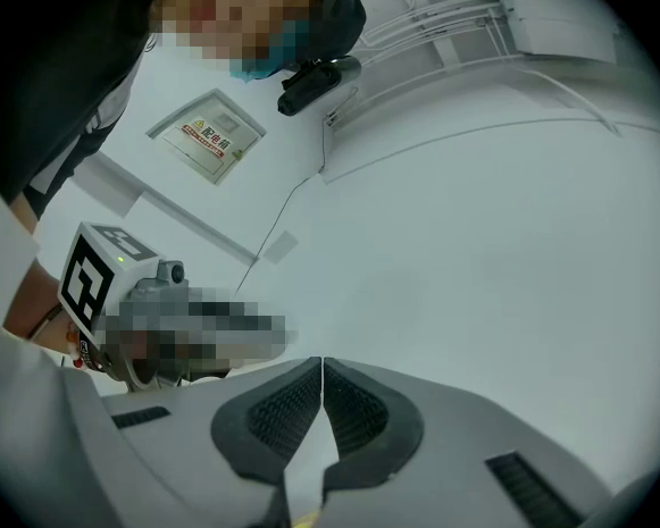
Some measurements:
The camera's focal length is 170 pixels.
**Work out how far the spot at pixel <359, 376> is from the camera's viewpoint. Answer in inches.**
Roughly 3.1 in.

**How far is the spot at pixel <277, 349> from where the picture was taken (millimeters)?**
Roughly 133 mm.

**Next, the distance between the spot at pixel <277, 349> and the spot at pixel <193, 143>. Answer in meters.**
Roughly 1.108 m.

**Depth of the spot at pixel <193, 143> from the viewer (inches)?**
Roughly 25.8 in.

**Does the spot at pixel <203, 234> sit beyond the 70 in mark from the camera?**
No.

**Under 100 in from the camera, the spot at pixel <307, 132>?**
Yes.

